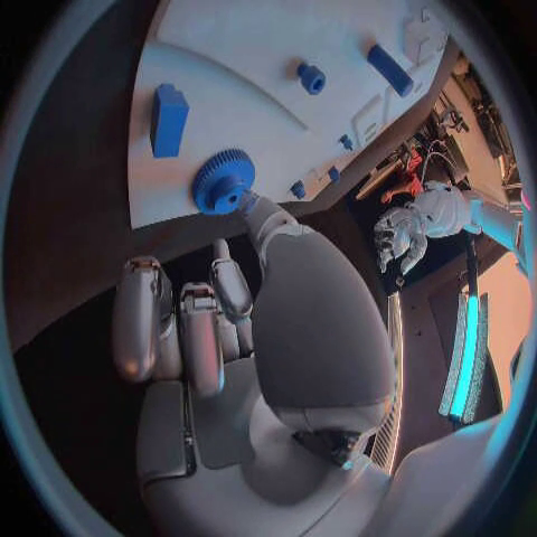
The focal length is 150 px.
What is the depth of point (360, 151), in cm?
26.0
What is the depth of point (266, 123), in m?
0.100
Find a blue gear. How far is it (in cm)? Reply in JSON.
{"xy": [223, 180], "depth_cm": 11.2}
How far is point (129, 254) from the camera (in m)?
0.123
